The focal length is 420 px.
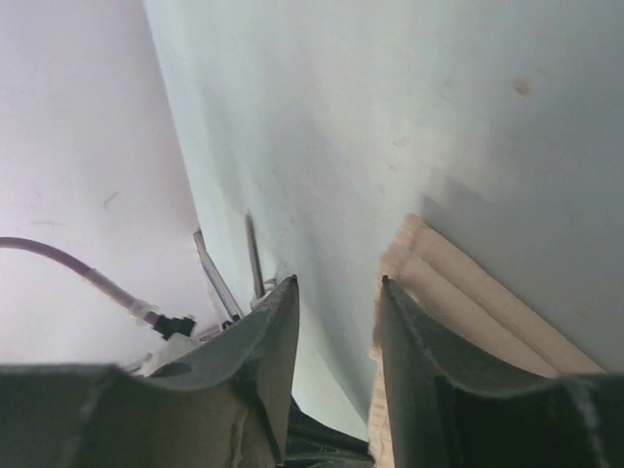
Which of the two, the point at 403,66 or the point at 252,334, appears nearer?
the point at 252,334

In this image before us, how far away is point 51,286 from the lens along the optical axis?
743 millimetres

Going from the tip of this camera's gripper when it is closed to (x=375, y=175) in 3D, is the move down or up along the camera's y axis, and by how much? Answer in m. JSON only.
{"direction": "up", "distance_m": 0.043}

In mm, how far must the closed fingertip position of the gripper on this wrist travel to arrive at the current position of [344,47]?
99

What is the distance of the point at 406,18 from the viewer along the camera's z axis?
13.9 cm

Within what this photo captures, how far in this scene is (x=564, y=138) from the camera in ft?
0.338

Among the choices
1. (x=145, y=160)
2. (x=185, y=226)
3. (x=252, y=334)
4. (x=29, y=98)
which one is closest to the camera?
(x=252, y=334)

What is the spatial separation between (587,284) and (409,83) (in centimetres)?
8.7

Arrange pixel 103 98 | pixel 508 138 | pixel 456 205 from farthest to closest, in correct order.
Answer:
pixel 103 98
pixel 456 205
pixel 508 138

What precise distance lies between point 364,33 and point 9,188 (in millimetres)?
645

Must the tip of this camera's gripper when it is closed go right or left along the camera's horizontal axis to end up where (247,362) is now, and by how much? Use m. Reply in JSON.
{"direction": "left", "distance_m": 0.021}

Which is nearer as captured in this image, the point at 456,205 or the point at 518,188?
the point at 518,188

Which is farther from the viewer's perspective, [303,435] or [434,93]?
[303,435]

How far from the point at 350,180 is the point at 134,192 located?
1.969 ft

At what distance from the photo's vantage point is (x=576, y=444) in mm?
30

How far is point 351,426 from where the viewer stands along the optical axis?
1.157 ft

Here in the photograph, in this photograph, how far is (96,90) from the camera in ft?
1.985

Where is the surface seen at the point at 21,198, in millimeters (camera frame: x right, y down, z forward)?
(-421, -52, 640)

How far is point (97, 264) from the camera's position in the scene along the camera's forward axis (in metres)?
0.765

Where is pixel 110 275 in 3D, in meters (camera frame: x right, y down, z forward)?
(-0.363, 0.075, 0.789)

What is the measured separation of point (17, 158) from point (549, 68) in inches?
27.16

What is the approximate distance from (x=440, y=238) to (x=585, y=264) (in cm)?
5.4

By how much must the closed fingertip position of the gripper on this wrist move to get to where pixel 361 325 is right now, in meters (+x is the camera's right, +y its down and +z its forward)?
(0.021, 0.040, 0.110)

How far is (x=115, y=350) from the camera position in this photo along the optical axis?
35.28 inches

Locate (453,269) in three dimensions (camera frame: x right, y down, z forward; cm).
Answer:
(5.2, 1.3, 15.0)

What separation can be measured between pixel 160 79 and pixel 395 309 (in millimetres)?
633

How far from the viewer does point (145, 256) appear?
2.640 feet
